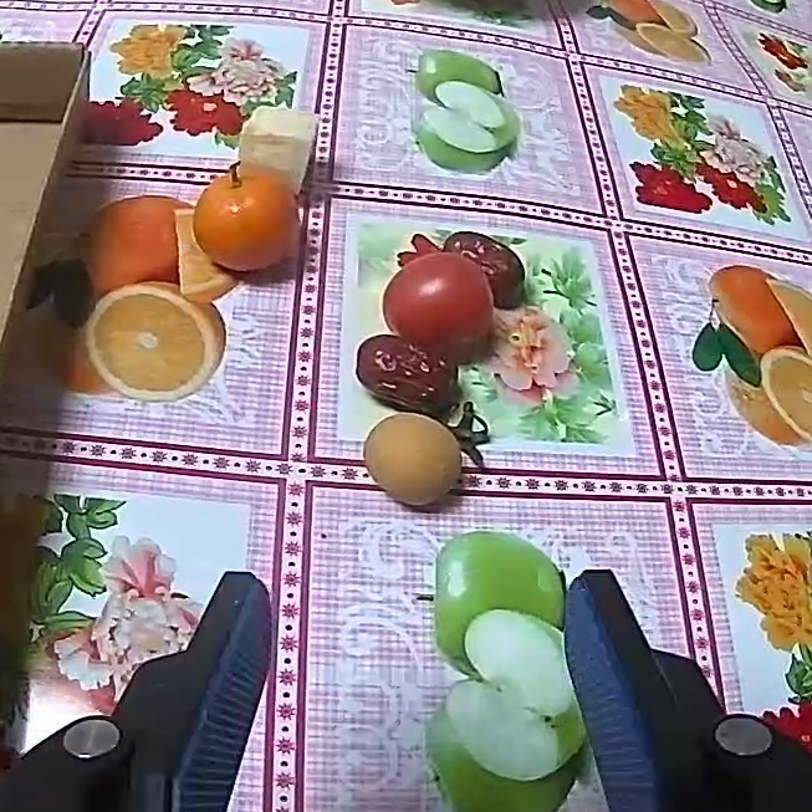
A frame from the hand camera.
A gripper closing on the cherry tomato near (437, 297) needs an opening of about 4 cm.
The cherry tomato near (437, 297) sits 24 cm from the camera.
